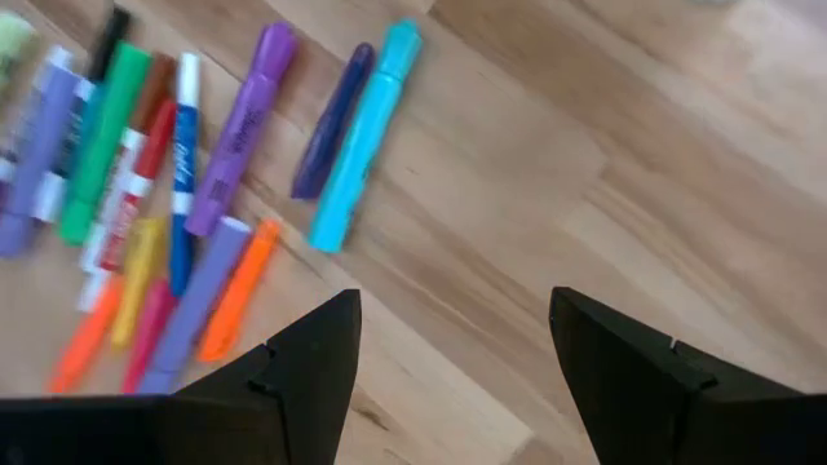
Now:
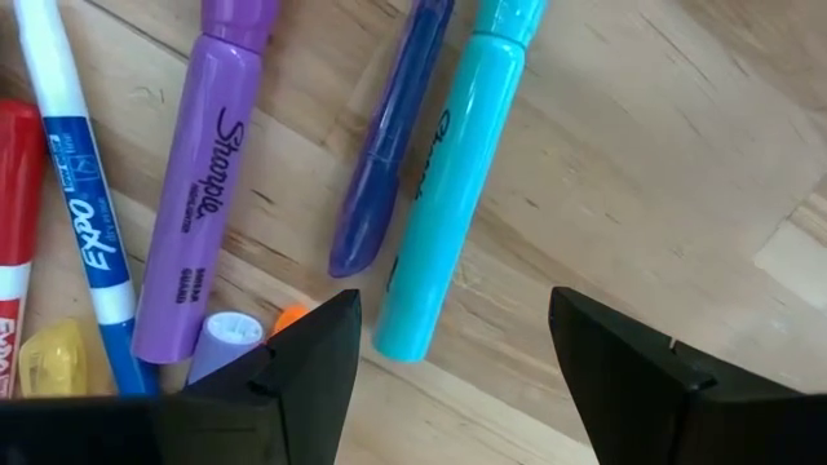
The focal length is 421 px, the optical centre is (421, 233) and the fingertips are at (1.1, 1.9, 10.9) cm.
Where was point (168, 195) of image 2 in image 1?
[219, 142]
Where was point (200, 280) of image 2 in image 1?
[225, 191]
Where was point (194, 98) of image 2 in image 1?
[241, 98]
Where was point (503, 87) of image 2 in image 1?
[385, 100]
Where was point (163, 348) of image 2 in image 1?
[199, 225]
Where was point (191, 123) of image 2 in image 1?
[238, 110]
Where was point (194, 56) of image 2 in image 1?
[246, 79]
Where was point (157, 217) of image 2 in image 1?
[213, 154]
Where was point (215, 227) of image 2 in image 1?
[238, 162]
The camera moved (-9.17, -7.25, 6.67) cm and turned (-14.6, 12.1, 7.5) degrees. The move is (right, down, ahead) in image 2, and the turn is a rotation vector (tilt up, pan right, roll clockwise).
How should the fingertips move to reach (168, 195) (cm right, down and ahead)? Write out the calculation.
In image 1: (219, 142)
Lens distortion: small
Corrected for the turn = (219, 142) rotated by (14.6, -12.1, -7.5) degrees = (46, 38)
Parallax in y = 38 - 195 = -157 px
Pixels from centre = 38 - 233 = -195 px
Depth = (focal length * move down - pixels from centre * move ahead) / parallax = (421 * (-7.25) - (-195) * 6.67) / (-157) = (-3052.25 - (-1300.65)) / (-157) = -1751.6 / (-157) = 11.2 cm
Right of the camera = (x - centre x) * depth / focal length = (168 - 421) * 11.2 / 421 = -6.7 cm
Down from the camera = (y - centre y) * depth / focal length = (195 - 233) * 11.2 / 421 = -1.0 cm
From the fingertips = (right, down, depth) - fingertips = (-6.7, -1.0, 11.2) - (1.1, 1.9, 10.9) = (-7.8, -2.9, 0.3) cm
Would the fingertips close on that exact spot? no
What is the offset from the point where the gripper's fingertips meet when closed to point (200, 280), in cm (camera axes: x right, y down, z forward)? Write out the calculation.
In image 1: (225, 191)
Lens distortion: small
Corrected for the turn = (225, 191) rotated by (14.6, -12.1, -7.5) degrees = (74, 102)
Parallax in y = 102 - 280 = -178 px
Pixels from centre = 102 - 233 = -131 px
Depth = (focal length * move down - pixels from centre * move ahead) / parallax = (421 * (-7.25) - (-131) * 6.67) / (-178) = (-3052.25 - (-873.77)) / (-178) = -2178.48 / (-178) = 12.2 cm
Right of the camera = (x - centre x) * depth / focal length = (200 - 421) * 12.2 / 421 = -6.4 cm
Down from the camera = (y - centre y) * depth / focal length = (280 - 233) * 12.2 / 421 = 1.4 cm
From the fingertips = (right, down, depth) - fingertips = (-6.4, 1.4, 12.2) - (1.1, 1.9, 10.9) = (-7.5, -0.5, 1.3) cm
Would the fingertips close on that exact spot? no
